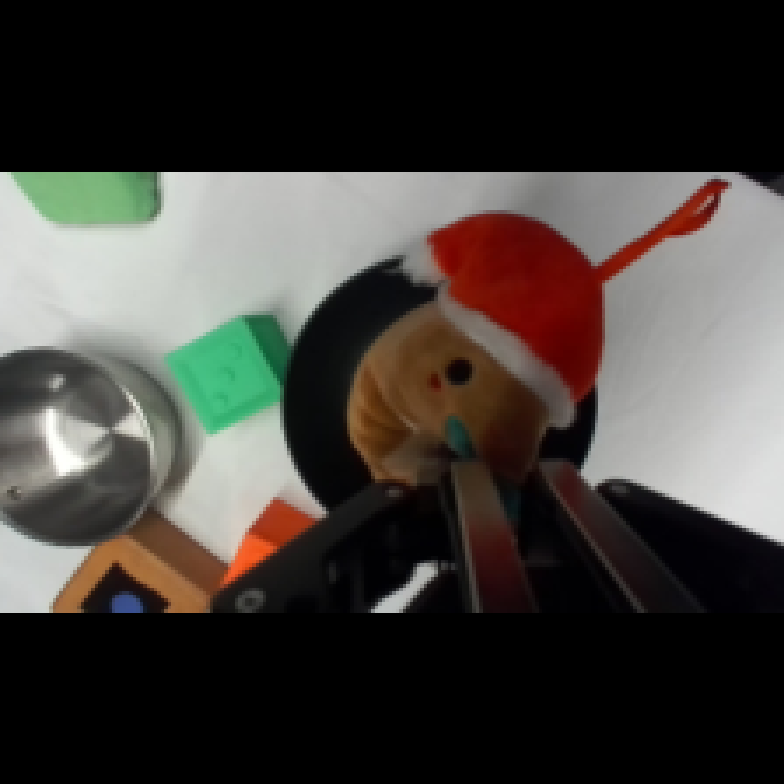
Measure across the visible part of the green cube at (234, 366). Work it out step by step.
Physical span ≈ 5.5 cm
Opposite edges: (214, 329), (259, 412)
Span in pixels = √((259 − 214)² + (412 − 329)²) = 94 px
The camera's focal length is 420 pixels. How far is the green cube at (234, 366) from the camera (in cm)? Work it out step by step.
Depth = focal length × physical span ÷ span in pixels = 420 × 5.5 ÷ 94 = 24.6 cm
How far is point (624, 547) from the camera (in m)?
0.08
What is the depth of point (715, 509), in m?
0.30
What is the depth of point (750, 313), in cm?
27.5
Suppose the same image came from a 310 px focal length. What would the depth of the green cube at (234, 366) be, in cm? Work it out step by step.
Depth = focal length × physical span ÷ span in pixels = 310 × 5.5 ÷ 94 = 18.1 cm
